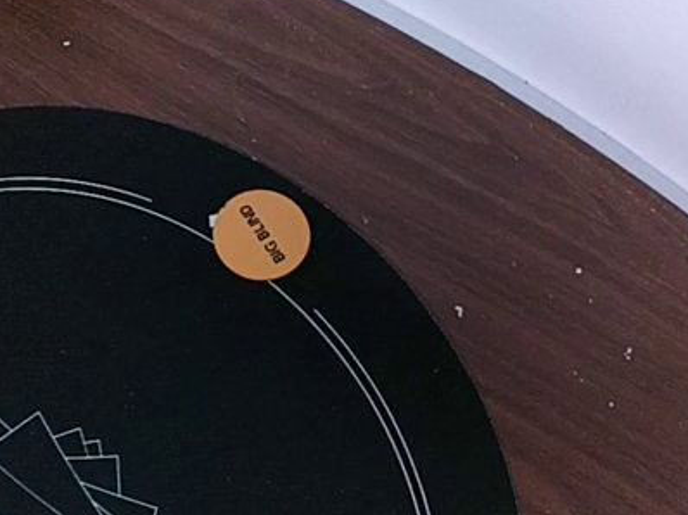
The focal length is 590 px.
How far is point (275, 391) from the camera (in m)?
0.263
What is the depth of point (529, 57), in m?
0.389
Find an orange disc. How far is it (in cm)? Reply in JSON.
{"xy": [260, 232], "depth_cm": 28.5}
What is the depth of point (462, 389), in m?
0.293
